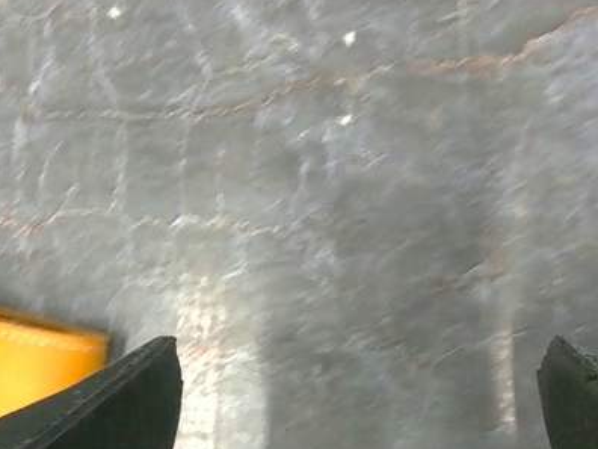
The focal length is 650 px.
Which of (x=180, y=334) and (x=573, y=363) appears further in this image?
(x=180, y=334)

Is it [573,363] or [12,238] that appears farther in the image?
[12,238]

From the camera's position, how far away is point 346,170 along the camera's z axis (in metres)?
0.187

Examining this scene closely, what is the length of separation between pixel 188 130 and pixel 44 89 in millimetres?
48

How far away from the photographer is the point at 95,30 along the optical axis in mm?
209

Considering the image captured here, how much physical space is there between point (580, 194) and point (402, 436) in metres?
0.082

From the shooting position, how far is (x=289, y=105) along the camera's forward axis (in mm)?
193

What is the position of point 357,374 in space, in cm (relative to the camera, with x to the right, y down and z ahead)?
(1.6, 4.2, 17.8)

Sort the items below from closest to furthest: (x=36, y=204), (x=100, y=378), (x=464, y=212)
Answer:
1. (x=100, y=378)
2. (x=464, y=212)
3. (x=36, y=204)

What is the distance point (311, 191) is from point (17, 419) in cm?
10.8

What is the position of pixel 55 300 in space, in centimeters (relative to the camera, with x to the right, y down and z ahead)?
(-7.1, 2.3, 20.0)

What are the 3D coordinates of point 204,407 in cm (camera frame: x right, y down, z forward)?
(-2.6, 5.2, 18.6)

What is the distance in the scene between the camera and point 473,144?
18.0 centimetres

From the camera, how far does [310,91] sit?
0.630 feet

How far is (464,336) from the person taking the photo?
174mm

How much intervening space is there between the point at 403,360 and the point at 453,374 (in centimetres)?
1.4

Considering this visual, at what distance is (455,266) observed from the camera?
17.7 centimetres

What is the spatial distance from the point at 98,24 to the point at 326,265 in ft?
0.332

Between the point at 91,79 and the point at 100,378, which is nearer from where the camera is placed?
the point at 100,378

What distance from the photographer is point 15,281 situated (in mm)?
203

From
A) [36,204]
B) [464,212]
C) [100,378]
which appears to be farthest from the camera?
[36,204]

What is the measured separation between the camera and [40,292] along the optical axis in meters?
0.201

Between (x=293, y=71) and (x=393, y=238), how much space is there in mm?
56
